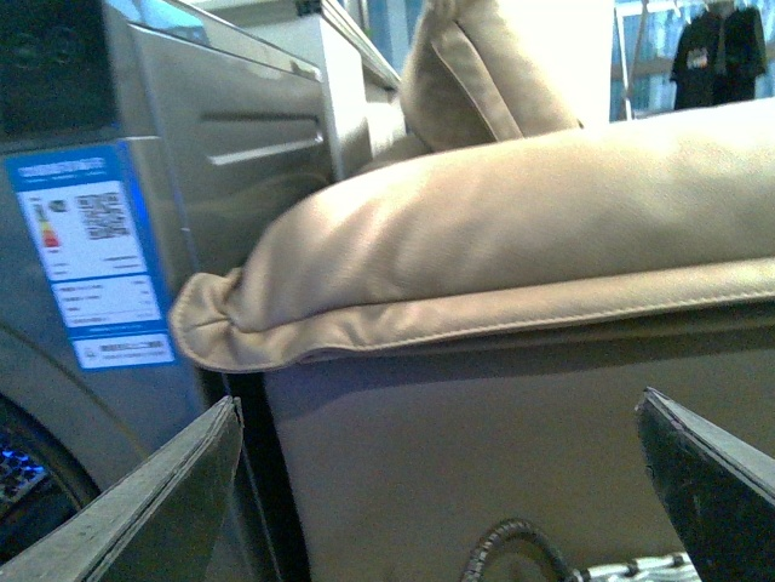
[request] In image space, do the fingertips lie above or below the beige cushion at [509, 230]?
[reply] below
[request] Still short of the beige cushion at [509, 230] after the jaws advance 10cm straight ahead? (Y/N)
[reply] Y
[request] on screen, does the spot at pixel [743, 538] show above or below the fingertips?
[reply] below
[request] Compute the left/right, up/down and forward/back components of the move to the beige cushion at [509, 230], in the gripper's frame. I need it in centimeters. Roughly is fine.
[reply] right: 6cm, down: 4cm, forward: 19cm
